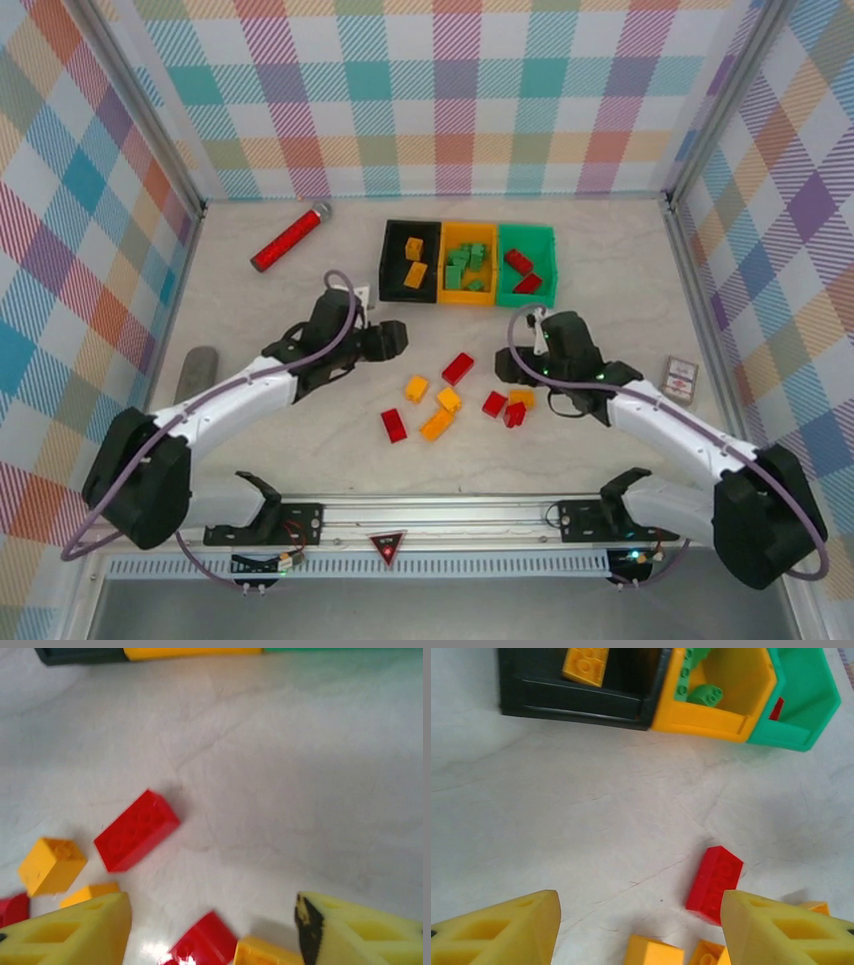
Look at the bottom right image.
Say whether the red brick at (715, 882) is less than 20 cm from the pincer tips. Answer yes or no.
Yes
